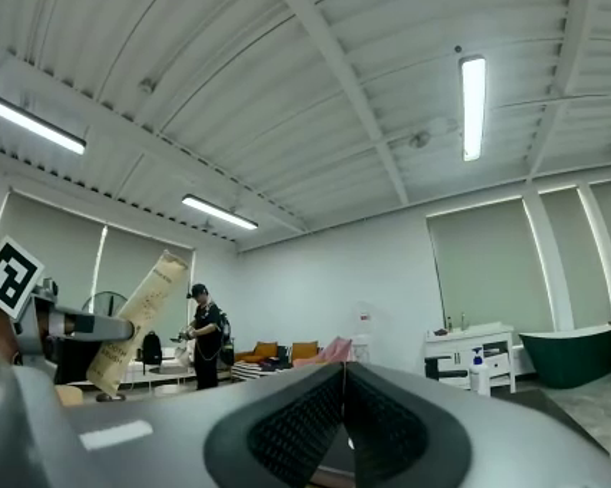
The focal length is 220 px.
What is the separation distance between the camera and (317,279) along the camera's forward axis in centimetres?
350.4

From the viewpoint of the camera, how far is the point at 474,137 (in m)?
1.420

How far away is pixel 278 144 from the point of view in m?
2.096

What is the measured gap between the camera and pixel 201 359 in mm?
2379

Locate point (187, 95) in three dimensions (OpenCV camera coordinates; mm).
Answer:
(-990, -1186, 1528)

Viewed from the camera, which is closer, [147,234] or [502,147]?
[502,147]

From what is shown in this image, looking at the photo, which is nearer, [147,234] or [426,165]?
[426,165]

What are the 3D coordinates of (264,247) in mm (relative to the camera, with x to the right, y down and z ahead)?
(-824, 68, 4415)

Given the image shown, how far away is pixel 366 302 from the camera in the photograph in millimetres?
2703

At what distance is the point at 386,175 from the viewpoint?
252.0 centimetres

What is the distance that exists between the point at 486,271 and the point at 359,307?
1.764m

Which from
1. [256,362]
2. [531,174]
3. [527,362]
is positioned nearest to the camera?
[527,362]

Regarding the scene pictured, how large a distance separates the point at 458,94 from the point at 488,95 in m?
0.308

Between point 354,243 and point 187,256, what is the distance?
309.5 centimetres

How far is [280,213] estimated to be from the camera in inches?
130.60

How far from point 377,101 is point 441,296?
7.760ft

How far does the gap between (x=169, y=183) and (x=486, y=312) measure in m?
4.329

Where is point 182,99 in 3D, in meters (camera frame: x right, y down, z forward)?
(-1.040, -1.172, 1.558)

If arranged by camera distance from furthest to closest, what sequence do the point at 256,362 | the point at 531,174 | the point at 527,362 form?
the point at 256,362 → the point at 531,174 → the point at 527,362

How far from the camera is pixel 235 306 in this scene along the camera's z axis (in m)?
4.378

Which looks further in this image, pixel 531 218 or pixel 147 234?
pixel 147 234

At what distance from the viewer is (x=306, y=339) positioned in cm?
330.3

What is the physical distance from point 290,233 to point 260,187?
1259 millimetres
